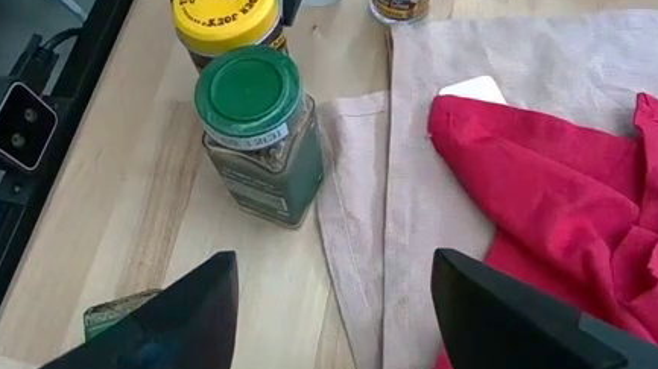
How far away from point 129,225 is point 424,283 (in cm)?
17.7

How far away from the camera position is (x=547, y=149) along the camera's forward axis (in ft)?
0.932

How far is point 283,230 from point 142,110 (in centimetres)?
13.3

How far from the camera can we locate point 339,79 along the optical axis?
33.0cm

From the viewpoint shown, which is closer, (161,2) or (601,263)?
(601,263)

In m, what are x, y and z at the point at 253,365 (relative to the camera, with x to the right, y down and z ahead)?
(-0.041, 0.096, 0.259)

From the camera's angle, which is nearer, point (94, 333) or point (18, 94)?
point (94, 333)

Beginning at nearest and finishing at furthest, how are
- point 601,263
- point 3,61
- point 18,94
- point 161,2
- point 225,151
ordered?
1. point 225,151
2. point 601,263
3. point 18,94
4. point 161,2
5. point 3,61

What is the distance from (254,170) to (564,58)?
8.66 inches

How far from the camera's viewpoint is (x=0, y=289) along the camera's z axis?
0.281m

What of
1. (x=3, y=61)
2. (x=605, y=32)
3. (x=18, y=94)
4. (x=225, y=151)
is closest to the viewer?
(x=225, y=151)

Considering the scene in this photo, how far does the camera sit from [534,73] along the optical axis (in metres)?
0.319

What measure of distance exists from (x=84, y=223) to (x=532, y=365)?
0.944 ft

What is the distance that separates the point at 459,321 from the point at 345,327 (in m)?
0.177

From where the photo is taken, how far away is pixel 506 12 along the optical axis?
347 millimetres

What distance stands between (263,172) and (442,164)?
12.3cm

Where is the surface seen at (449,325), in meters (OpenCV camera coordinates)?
(0.024, 0.028, 0.100)

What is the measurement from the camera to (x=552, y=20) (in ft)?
1.105

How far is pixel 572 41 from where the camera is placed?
328 mm

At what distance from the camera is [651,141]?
0.276m

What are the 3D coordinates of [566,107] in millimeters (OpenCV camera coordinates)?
(141, -46, 307)

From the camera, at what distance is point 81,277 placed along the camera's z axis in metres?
0.282
